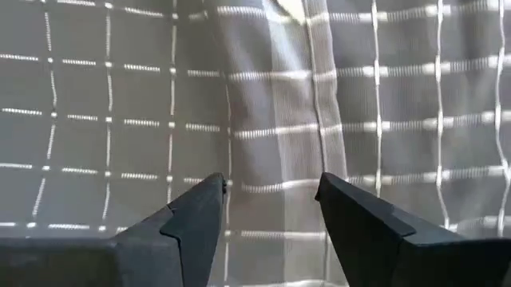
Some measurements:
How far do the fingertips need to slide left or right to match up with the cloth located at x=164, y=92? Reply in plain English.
The arm's lateral step to align the jaws with the cloth is 0.065 meters left.
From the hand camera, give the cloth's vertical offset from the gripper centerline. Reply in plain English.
In the end effector frame, the vertical misalignment between the approach axis and the cloth is 0.031 meters up.
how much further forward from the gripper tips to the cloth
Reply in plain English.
In the pointing direction, the distance still to close between the jaws and the cloth is 0.060 meters.
